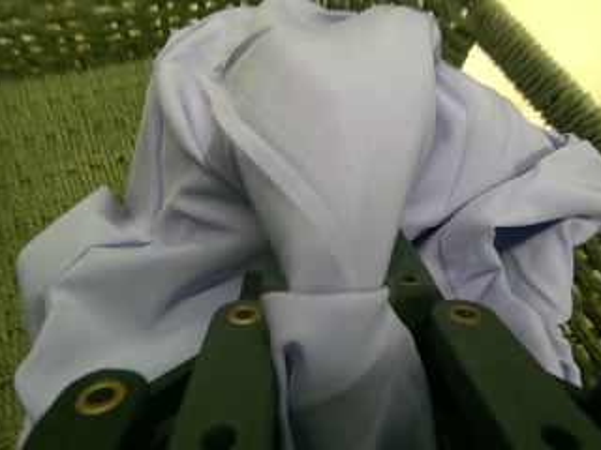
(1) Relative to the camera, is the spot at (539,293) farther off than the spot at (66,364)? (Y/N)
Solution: Y
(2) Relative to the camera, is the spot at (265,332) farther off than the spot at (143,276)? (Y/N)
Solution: N
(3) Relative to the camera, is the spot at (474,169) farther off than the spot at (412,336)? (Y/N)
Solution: Y
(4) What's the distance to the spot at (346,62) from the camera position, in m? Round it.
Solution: 0.09 meters
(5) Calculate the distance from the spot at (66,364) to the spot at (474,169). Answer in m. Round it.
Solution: 0.12 meters
